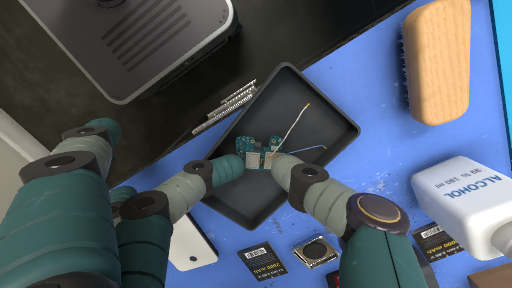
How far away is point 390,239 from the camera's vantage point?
0.10 metres

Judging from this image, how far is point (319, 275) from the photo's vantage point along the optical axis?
29.8 centimetres

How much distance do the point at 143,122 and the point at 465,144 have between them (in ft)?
3.74

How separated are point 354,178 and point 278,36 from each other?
0.79 meters

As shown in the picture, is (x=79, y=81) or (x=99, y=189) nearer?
(x=99, y=189)

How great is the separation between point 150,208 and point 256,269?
0.759 feet

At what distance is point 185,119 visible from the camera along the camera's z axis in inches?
39.24

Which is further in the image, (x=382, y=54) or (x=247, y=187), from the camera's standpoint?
(x=247, y=187)

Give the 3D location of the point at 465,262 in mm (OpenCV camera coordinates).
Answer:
(300, 169, 279)

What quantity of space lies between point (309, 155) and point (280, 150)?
3.4 cm

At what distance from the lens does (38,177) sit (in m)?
0.09

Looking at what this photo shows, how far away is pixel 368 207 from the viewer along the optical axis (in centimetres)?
11.8

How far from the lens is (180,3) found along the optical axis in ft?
1.86

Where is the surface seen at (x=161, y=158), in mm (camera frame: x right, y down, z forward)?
(-109, 17, 224)

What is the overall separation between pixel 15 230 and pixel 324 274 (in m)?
0.34

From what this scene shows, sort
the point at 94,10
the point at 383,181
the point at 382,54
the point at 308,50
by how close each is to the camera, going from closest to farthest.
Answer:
the point at 382,54
the point at 383,181
the point at 94,10
the point at 308,50

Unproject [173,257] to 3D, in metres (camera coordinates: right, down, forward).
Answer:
(-0.116, 0.159, 0.274)

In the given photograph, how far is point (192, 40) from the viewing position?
23.84 inches

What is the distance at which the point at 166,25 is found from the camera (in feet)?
1.94

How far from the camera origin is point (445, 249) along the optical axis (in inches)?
10.37

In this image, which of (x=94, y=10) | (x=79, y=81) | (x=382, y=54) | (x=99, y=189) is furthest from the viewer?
(x=79, y=81)

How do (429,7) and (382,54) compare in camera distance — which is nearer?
(429,7)

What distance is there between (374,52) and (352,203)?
13.8 cm
